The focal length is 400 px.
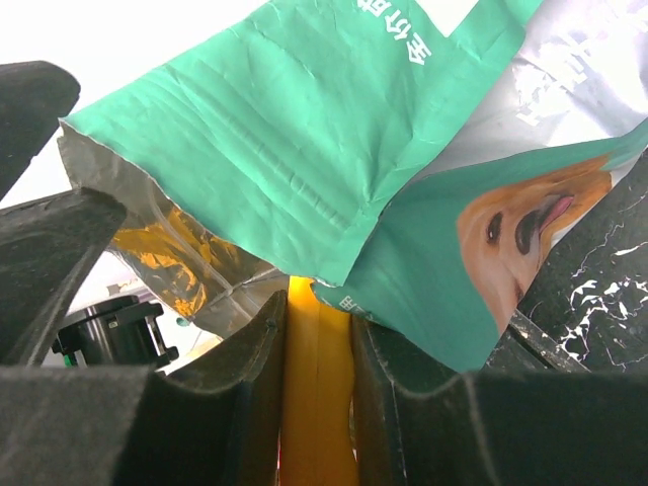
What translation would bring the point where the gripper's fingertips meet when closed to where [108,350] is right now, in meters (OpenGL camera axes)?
(-0.196, -0.075, -0.212)

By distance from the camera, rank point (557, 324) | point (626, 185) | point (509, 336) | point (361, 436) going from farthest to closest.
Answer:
1. point (509, 336)
2. point (557, 324)
3. point (626, 185)
4. point (361, 436)

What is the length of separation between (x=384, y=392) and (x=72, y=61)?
1.914 ft

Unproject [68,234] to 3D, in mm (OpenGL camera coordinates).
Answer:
(-63, 3, -97)

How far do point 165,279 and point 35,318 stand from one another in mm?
60

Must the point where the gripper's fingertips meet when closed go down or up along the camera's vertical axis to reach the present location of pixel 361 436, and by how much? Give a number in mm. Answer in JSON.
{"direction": "down", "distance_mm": 25}

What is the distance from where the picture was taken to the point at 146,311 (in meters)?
0.385

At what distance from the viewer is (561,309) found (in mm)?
405

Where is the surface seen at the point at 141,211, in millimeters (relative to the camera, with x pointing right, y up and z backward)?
(-72, 14, -156)

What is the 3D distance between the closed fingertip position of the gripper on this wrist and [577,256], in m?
0.336

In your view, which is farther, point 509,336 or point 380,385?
point 509,336

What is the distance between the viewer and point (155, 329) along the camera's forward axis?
0.395 meters

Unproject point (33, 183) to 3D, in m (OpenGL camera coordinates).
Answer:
(-0.385, 0.084, -0.520)

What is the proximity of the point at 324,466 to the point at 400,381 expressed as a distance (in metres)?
0.047

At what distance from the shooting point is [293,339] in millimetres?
111

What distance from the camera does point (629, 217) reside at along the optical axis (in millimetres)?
337

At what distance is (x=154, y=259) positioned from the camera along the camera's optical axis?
164 mm

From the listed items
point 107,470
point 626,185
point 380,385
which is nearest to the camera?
point 107,470

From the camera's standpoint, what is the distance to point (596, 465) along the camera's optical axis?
29mm

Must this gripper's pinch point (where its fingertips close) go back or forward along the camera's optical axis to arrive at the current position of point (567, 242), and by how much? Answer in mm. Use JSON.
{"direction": "forward", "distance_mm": 234}

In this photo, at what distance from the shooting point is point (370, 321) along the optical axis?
0.109 metres

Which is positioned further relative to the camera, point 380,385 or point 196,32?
point 196,32

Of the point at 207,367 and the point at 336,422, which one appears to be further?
the point at 336,422

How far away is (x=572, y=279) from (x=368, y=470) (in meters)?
0.387

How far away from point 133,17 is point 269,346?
0.552 meters

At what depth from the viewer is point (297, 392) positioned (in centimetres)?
10.1

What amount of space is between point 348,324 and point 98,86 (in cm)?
55.0
